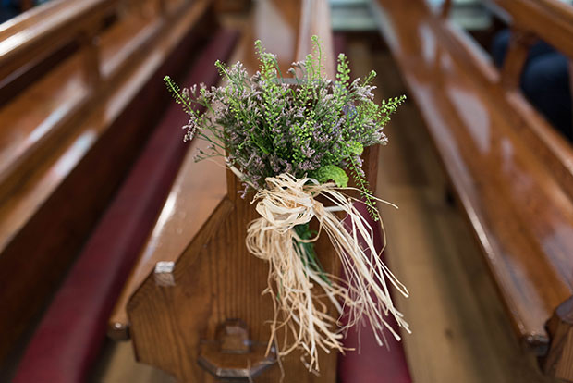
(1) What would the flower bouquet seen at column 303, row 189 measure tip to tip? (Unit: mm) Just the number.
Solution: 396
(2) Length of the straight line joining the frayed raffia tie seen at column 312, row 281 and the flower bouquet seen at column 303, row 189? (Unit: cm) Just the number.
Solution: 19.8
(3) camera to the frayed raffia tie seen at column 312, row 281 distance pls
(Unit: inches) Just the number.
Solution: 44.1
